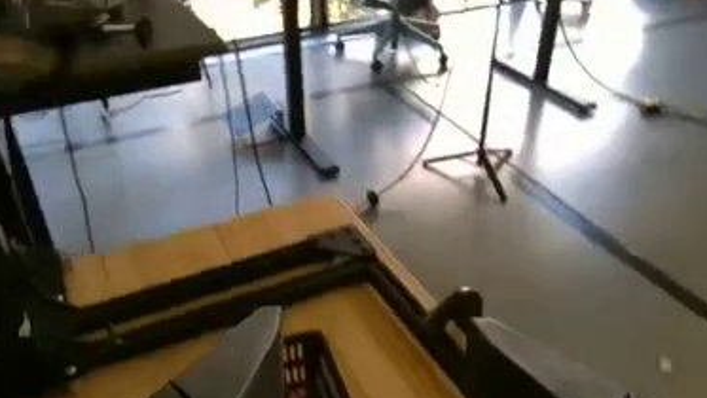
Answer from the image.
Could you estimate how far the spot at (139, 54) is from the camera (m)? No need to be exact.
0.9 metres

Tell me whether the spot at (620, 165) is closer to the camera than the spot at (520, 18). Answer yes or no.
yes

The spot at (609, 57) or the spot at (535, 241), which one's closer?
the spot at (535, 241)

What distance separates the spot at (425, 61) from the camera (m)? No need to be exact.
3.7 metres

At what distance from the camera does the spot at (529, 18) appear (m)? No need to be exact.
4.0 metres

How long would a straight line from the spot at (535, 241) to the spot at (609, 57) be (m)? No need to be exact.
2.0 metres

